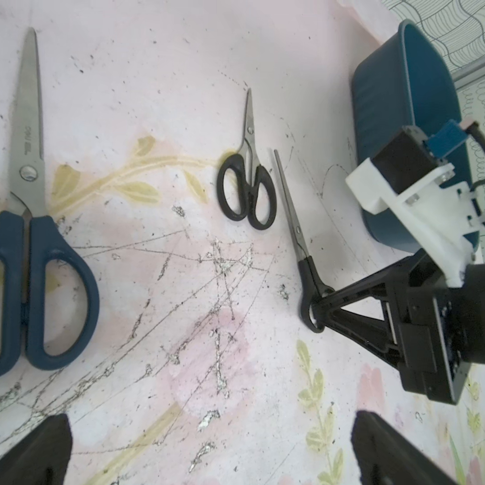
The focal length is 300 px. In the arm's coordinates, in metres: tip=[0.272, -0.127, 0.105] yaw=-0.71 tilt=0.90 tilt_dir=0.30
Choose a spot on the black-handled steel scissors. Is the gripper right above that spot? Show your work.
Black-handled steel scissors: at (316, 289)
Where the gripper would land: (122, 395)
Gap right in the picture ≈ 0.160 m
Gap up in the picture ≈ 0.069 m
Picture right, in the arm's axes = (cos(yaw), sin(yaw)) = (cos(-0.71), sin(-0.71)) = (0.758, -0.652)
Picture up, in the arm's axes = (-sin(yaw), cos(yaw)) = (0.652, 0.758)
Move = gap right × picture right + gap up × picture up = 0.160 × (0.758, -0.652) + 0.069 × (0.652, 0.758) = (0.166, -0.052) m
Target = tip + move = (0.272, -0.127) + (0.166, -0.052) = (0.438, -0.179) m
Length of the move = √(0.166² + (-0.052)²) = 0.174 m
Lined up (within 0.02 m)? 0.174 ≥ 0.02, so no
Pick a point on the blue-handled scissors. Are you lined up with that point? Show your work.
Blue-handled scissors: at (1, 242)
Where the gripper would land: (122, 395)
Gap right in the picture ≈ -0.065 m
Gap up in the picture ≈ 0.068 m
Picture right, in the arm's axes = (cos(yaw), sin(yaw)) = (cos(-0.71), sin(-0.71)) = (0.758, -0.652)
Picture up, in the arm's axes = (-sin(yaw), cos(yaw)) = (0.652, 0.758)
Move = gap right × picture right + gap up × picture up = -0.065 × (0.758, -0.652) + 0.068 × (0.652, 0.758) = (-0.005, 0.094) m
Target = tip + move = (0.272, -0.127) + (-0.005, 0.094) = (0.267, -0.033) m
Length of the move = √((-0.005)² + 0.094²) = 0.094 m
Lined up (within 0.02 m)? 0.094 ≥ 0.02, so no
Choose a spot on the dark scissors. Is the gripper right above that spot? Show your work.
Dark scissors: at (248, 190)
Where the gripper would land: (122, 395)
Gap right in the picture ≈ 0.088 m
Gap up in the picture ≈ 0.137 m
Picture right, in the arm's axes = (cos(yaw), sin(yaw)) = (cos(-0.71), sin(-0.71)) = (0.758, -0.652)
Picture up, in the arm's axes = (-sin(yaw), cos(yaw)) = (0.652, 0.758)
Move = gap right × picture right + gap up × picture up = 0.088 × (0.758, -0.652) + 0.137 × (0.652, 0.758) = (0.156, 0.046) m
Target = tip + move = (0.272, -0.127) + (0.156, 0.046) = (0.428, -0.081) m
Length of the move = √(0.156² + 0.046²) = 0.163 m
Lined up (within 0.02 m)? 0.163 ≥ 0.02, so no
